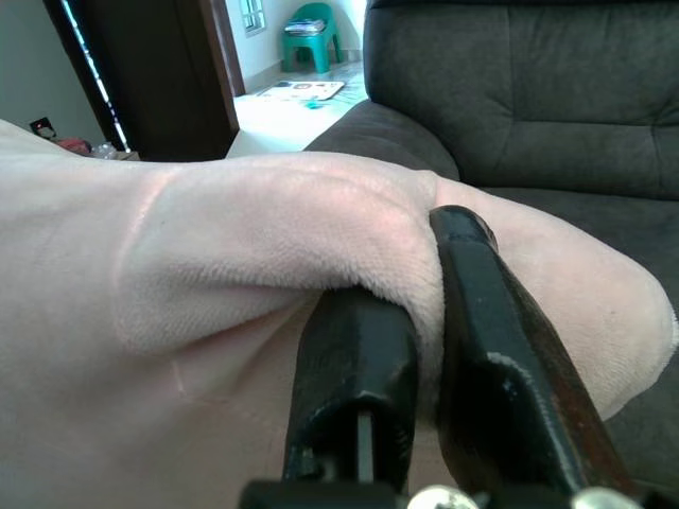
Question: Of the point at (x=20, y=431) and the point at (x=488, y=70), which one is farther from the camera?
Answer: point at (x=488, y=70)

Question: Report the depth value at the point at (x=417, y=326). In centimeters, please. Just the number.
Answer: 6.0

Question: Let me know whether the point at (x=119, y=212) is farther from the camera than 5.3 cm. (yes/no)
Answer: Yes.

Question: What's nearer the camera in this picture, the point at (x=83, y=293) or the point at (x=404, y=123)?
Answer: point at (x=83, y=293)

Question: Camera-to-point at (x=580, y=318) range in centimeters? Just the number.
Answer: 8.5

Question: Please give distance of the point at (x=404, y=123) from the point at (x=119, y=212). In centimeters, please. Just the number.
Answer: 82.5

